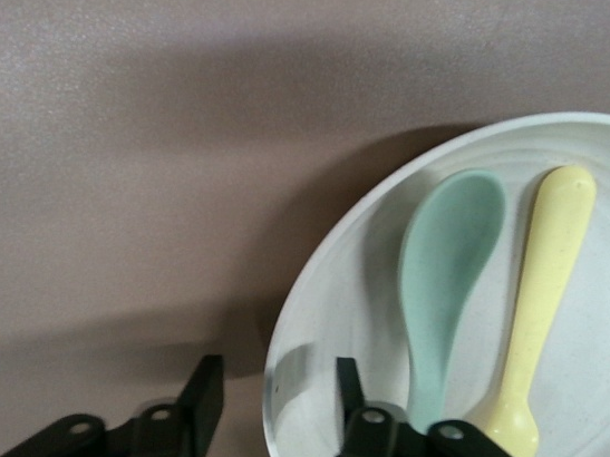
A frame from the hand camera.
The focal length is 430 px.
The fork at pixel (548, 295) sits 7 inches from the camera.
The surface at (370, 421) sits 4 inches from the camera.
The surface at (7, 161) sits 5 inches from the camera.
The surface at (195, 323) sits 6 inches from the camera.
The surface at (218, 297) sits 6 inches from the camera.
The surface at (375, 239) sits 6 inches from the camera.
